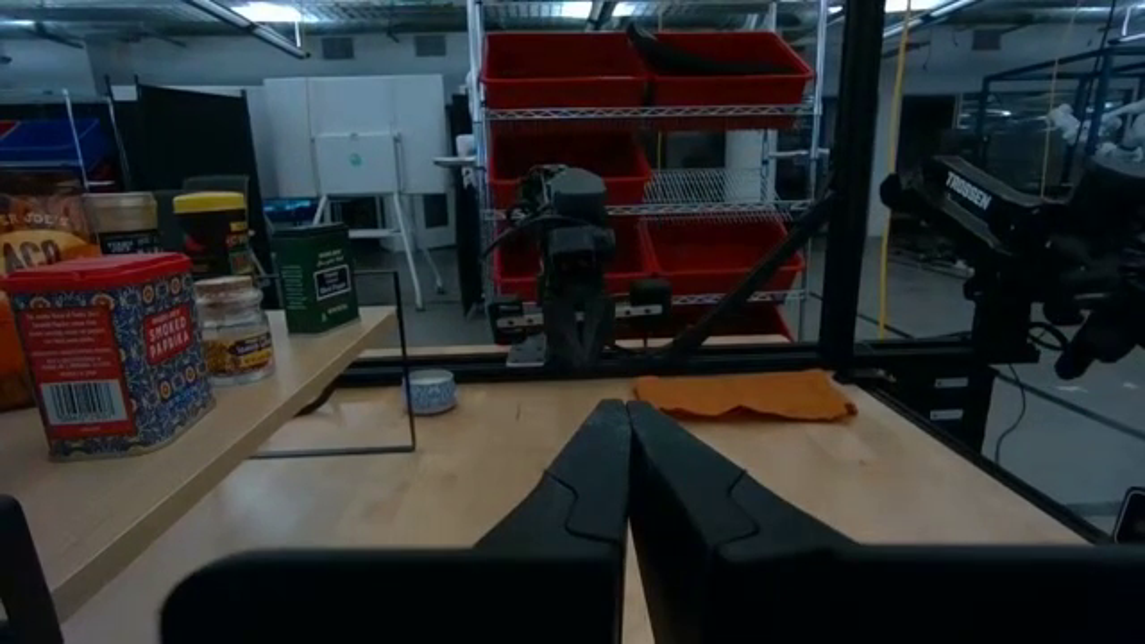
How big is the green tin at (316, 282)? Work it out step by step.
Actual size ≈ 7.9 cm
Opposite edges: (308, 228), (323, 330)
Apparent size = √((323 − 308)² + (330 − 228)²) = 103 px
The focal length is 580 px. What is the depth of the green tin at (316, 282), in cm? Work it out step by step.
Depth = focal length × actual size ÷ apparent size = 580 × 7.9 ÷ 103 = 44.5 cm
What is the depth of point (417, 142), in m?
4.112
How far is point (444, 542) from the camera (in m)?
0.436
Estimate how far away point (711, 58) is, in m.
1.826
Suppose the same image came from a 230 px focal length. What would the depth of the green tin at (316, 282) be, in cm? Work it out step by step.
Depth = focal length × actual size ÷ apparent size = 230 × 7.9 ÷ 103 = 17.6 cm
